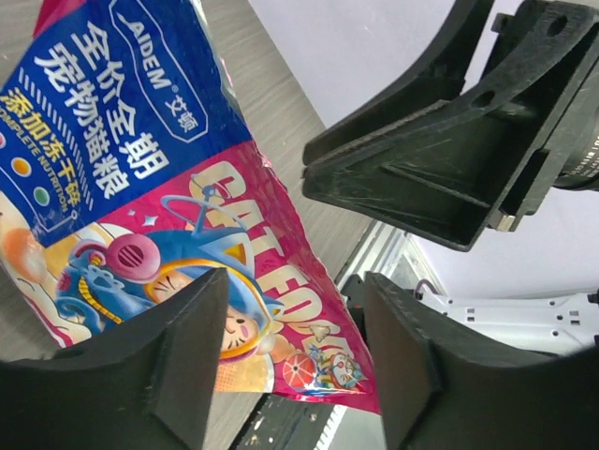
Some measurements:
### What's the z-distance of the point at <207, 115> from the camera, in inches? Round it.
That's 8 inches.

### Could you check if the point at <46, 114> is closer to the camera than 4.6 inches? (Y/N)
N

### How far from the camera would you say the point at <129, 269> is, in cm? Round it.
The camera is 24 centimeters from the point at <129, 269>.

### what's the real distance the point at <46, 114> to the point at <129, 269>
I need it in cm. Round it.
Approximately 10 centimeters.

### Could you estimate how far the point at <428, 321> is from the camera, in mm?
About 92 millimeters.

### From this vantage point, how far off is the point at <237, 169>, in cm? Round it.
I'd say 21 centimeters.

